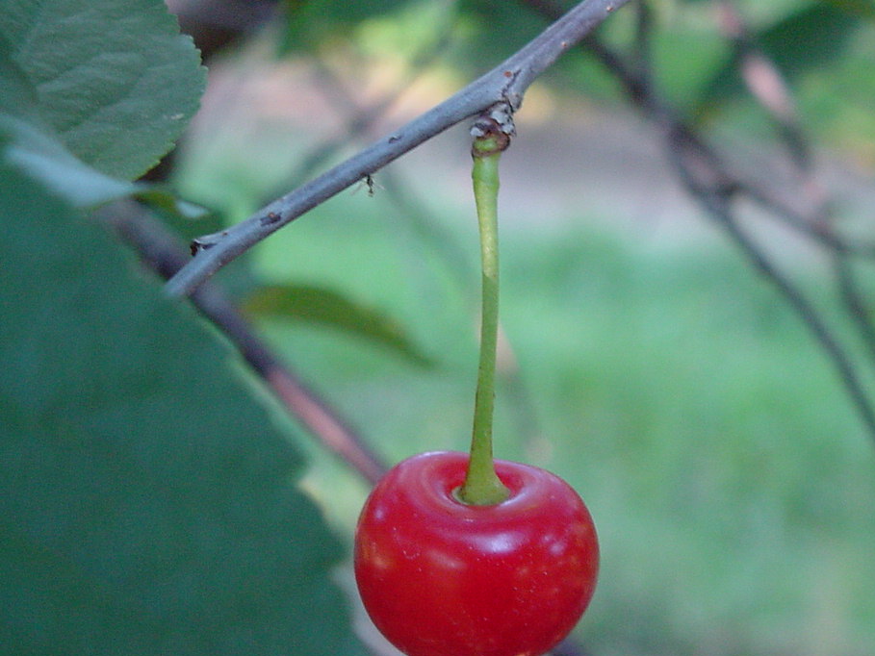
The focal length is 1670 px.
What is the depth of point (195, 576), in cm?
10.0
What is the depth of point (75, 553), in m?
0.099
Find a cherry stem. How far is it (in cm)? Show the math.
Pixel: (488, 326)
Opposite edges: (482, 503), (488, 119)
Span in the image = sqrt((488 - 482)^2 + (503 - 119)^2) = 384 px
Real span ≈ 3.0 cm
Distance = focal length * real span / span in the image = 1670 * 3.0 / 384 = 13.0 cm
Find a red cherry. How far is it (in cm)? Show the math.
Pixel: (474, 564)
Opposite edges: (357, 547), (593, 579)
Span in the image = sqrt((593 - 357)^2 + (579 - 547)^2) = 238 px
Real span ≈ 2.0 cm
Distance = focal length * real span / span in the image = 1670 * 2.0 / 238 = 14.0 cm
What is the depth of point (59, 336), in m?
0.099
